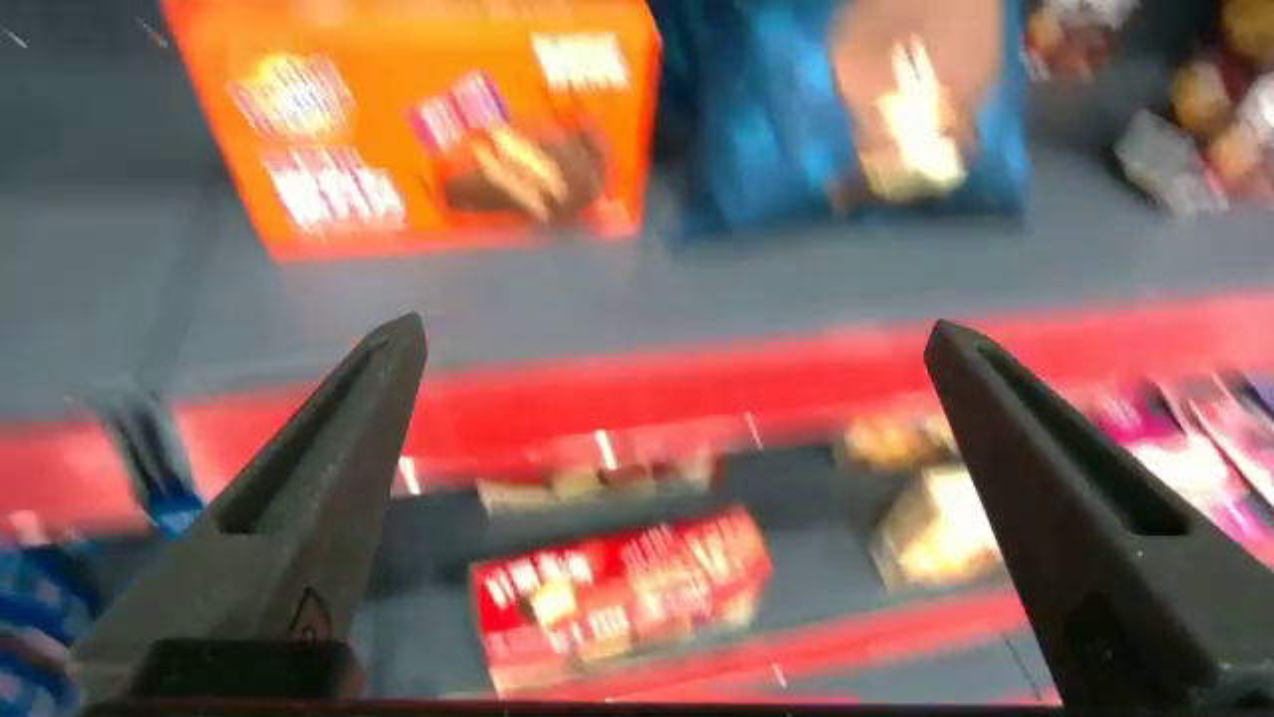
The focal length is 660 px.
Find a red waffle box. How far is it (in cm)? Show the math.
Pixel: (604, 598)
Edges: (481, 631), (768, 566)
Span in pixels = √((768 - 481)² + (631 - 566)²) = 294 px
True span ≈ 23.6 cm
Distance = focal length · true span / span in pixels = 660 · 23.6 / 294 = 53.0 cm
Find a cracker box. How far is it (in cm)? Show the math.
Pixel: (430, 122)
Edges: (213, 129), (649, 129)
Span in pixels = 649 - 213 = 436 px
True span ≈ 17.8 cm
Distance = focal length · true span / span in pixels = 660 · 17.8 / 436 = 26.9 cm
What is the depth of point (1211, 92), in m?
0.355
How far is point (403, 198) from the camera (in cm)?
29.5
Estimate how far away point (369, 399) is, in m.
0.096
